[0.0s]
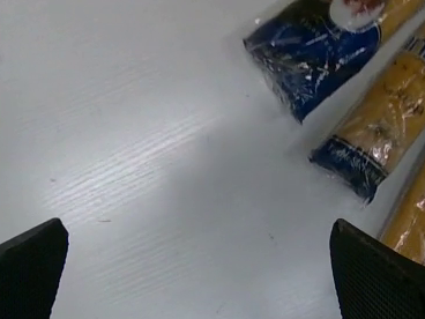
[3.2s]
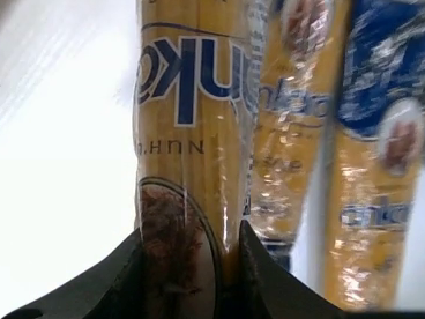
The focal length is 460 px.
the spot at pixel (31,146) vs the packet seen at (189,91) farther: The spot at pixel (31,146).
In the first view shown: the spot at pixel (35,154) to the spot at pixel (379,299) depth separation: 30.1 cm.
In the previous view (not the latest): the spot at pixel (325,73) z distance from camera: 36.7 cm.
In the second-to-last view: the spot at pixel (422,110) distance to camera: 36.7 cm.
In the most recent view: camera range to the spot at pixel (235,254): 12.3 cm.
